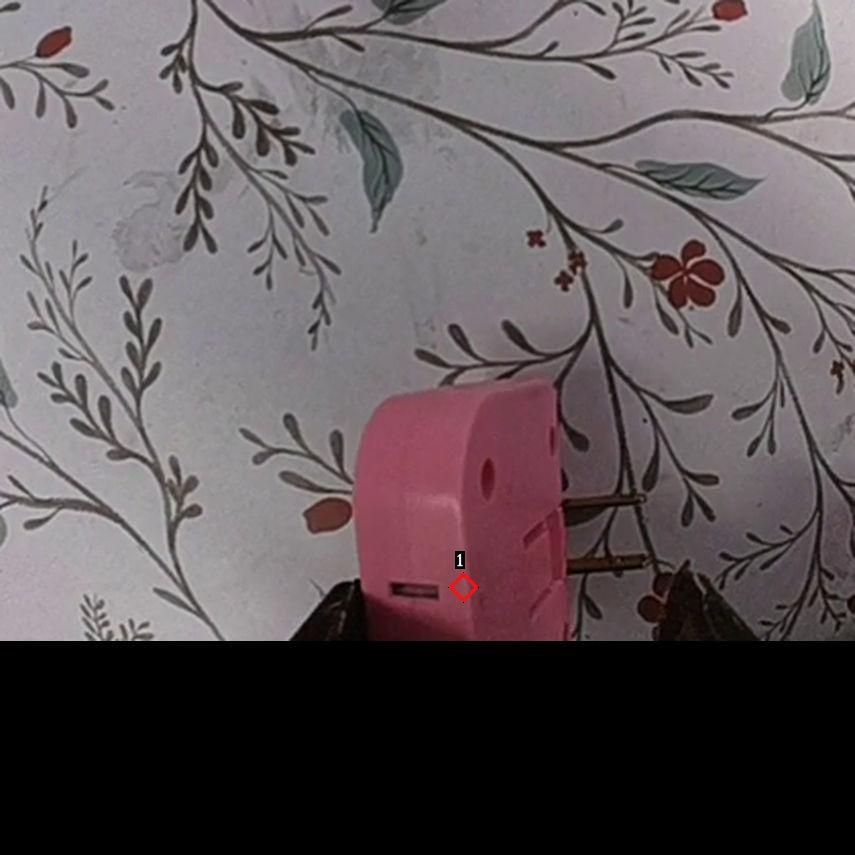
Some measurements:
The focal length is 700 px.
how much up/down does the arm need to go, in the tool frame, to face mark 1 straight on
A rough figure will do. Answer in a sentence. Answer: According to the wrist camera, mark 1 sits relative to the claw's center line at 14mm up.
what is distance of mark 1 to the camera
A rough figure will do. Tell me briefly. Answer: Mark 1 sits 82mm from the camera.
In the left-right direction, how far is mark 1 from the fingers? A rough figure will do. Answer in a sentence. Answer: To line the gripper up with mark 1, it needs to move 7mm to the left.
